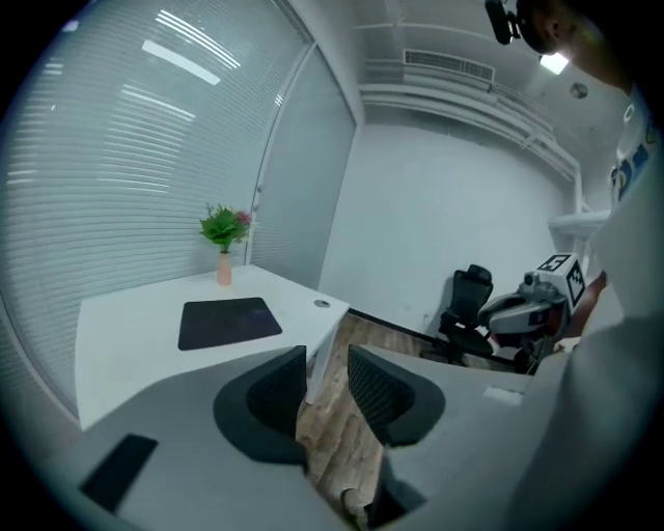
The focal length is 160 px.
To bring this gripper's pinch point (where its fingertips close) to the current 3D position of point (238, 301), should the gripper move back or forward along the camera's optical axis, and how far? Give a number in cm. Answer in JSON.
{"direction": "forward", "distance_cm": 37.2}

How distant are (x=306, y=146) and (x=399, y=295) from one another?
182.4 cm

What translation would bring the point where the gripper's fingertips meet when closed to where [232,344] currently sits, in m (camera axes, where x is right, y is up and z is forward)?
(-0.246, -0.135, 0.202)

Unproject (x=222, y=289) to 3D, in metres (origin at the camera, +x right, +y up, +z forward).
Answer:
(-0.421, -0.092, 0.522)

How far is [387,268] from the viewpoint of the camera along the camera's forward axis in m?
1.831

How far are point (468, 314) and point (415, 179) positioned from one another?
1.676 metres

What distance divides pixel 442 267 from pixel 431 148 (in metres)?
1.464

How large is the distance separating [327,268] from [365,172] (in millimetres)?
1295

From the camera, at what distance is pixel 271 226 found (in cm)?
94.5

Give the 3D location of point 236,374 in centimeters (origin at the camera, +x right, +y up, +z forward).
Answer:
(-4.8, -5.4, 6.1)

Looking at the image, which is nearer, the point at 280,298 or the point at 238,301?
the point at 238,301

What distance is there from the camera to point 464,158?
1355 millimetres

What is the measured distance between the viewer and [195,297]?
0.426m

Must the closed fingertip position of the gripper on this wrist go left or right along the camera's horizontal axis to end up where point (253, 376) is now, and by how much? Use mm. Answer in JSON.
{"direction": "left", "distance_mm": 46}

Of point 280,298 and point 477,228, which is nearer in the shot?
point 280,298

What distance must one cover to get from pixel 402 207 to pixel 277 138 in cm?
146.9

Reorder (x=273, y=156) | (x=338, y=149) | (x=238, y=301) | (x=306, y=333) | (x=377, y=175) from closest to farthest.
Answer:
(x=306, y=333) → (x=238, y=301) → (x=273, y=156) → (x=338, y=149) → (x=377, y=175)

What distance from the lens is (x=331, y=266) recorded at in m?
2.015

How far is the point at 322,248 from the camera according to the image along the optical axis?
1.765 m

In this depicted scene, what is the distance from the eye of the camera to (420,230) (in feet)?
5.431

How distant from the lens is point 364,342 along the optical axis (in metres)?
1.602

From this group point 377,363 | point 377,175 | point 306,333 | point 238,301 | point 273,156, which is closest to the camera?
point 377,363

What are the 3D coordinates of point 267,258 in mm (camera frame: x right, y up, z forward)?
(-437, 46, 994)

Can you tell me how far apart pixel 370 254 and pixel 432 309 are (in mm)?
1052

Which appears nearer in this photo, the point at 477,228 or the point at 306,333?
the point at 306,333

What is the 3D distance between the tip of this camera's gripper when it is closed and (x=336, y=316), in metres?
0.459

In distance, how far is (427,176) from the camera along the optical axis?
1.534 meters
